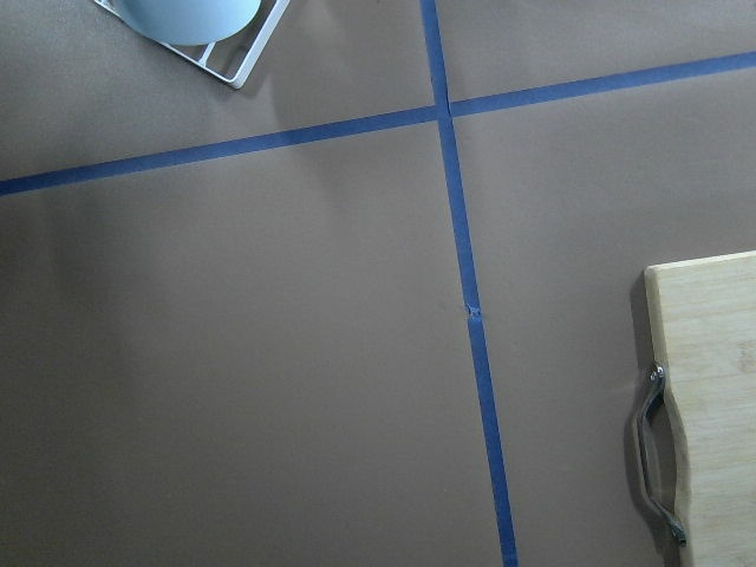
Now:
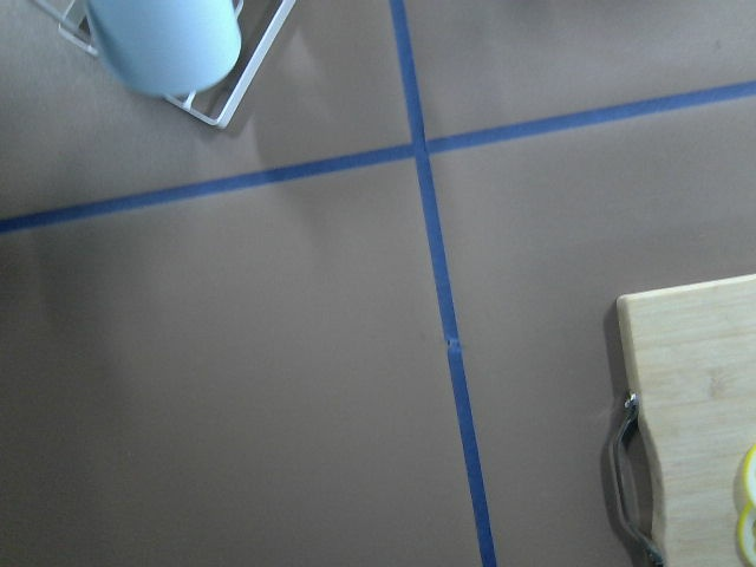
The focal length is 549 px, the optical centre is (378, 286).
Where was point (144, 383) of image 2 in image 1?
[156, 350]
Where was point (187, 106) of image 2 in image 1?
[201, 64]
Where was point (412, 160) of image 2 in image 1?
[435, 122]
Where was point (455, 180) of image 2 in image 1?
[479, 144]
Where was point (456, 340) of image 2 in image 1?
[477, 309]
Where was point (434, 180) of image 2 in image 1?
[457, 143]
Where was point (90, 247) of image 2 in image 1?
[101, 209]
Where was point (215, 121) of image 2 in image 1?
[230, 80]
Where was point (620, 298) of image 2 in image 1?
[649, 268]
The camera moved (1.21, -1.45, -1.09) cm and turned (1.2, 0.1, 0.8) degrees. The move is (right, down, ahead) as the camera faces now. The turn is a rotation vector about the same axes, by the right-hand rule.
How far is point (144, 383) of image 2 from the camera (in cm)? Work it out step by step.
Same point in image 1: (156, 350)
Lens distortion: small
Corrected for the turn = (156, 350) rotated by (-1.2, -0.1, -0.8) degrees = (155, 365)
Parallax in y = 365 - 383 = -18 px
Pixels from centre = 365 - 286 = 79 px
Depth = (focal length · move down - pixels from centre · move ahead) / parallax = (549 · (-1.45) - 79 · (-1.09)) / (-18) = (-796.05 - (-86.11)) / (-18) = -709.94 / (-18) = 39.4 cm
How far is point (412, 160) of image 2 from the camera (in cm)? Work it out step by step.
Same point in image 1: (435, 122)
Lens distortion: small
Corrected for the turn = (435, 122) rotated by (-1.2, -0.1, -0.8) degrees = (431, 134)
Parallax in y = 134 - 160 = -26 px
Pixels from centre = 134 - 286 = -152 px
Depth = (focal length · move down - pixels from centre · move ahead) / parallax = (549 · (-1.45) - (-152) · (-1.09)) / (-26) = (-796.05 - 165.68) / (-26) = -961.73 / (-26) = 37.0 cm
